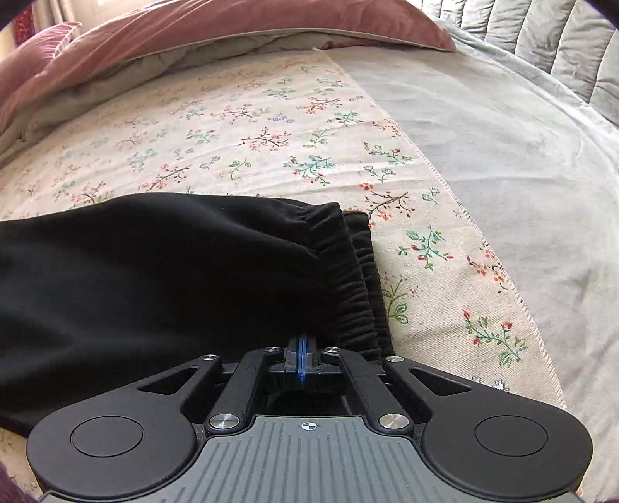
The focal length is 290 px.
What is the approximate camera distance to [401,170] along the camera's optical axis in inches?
9.71

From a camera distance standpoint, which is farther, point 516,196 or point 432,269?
point 516,196

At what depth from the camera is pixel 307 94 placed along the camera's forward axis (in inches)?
13.69

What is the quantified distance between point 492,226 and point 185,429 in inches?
9.72

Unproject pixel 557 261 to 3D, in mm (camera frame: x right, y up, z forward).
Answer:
(213, 6, 182)

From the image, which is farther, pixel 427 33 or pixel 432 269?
pixel 427 33

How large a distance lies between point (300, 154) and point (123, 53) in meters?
0.551

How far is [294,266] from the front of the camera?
0.449 ft

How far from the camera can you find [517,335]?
15.1 cm

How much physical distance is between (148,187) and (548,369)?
374mm

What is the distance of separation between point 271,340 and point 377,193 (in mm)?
152

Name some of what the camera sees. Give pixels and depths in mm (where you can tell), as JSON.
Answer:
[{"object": "quilted headboard", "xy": [560, 42]}, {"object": "floral sheet", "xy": [270, 128], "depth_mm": 297}, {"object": "pale grey bedspread", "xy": [503, 154], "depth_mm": 269}, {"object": "gathered elastic waistband", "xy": [356, 282], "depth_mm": 136}, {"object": "pants", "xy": [154, 271]}]

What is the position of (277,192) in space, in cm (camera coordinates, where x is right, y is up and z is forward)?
(-2.8, 6.2, 23.2)

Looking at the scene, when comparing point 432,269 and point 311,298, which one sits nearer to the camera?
point 311,298

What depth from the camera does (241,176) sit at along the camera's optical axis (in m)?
0.247

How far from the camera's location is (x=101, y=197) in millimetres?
250

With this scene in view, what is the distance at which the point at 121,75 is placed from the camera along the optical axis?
0.428 metres

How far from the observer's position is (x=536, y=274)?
17.7 cm
